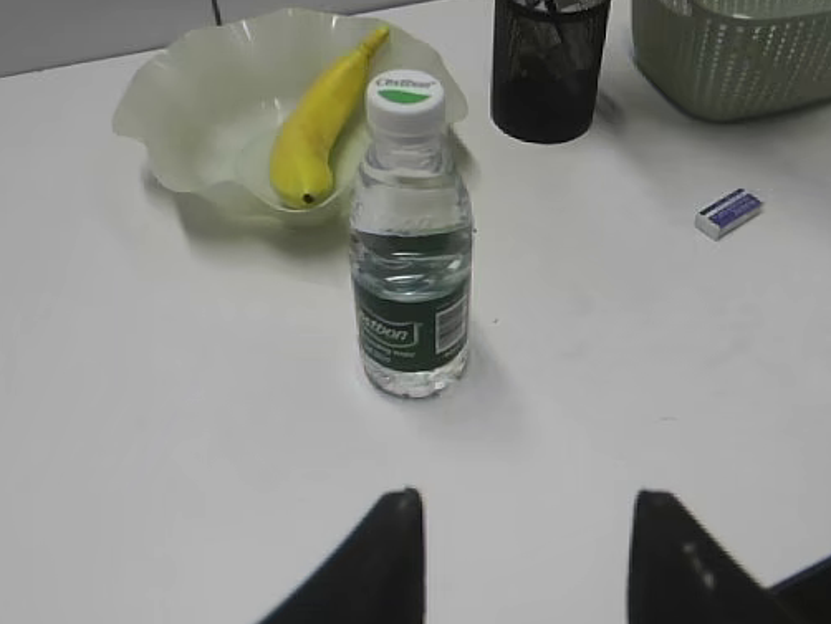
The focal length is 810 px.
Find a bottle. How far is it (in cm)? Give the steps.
Location: (411, 219)
Opposite edges: (351, 234), (470, 234)
Apparent size = 470 - 351 = 119 px
True size: about 5.3 cm
Depth = focal length * true size / apparent size = 810 * 5.3 / 119 = 36.1 cm
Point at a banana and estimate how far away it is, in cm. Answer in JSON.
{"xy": [300, 171], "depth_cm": 46.1}
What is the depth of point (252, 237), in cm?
50.5
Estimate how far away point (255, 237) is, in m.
0.506
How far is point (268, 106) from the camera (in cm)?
58.7
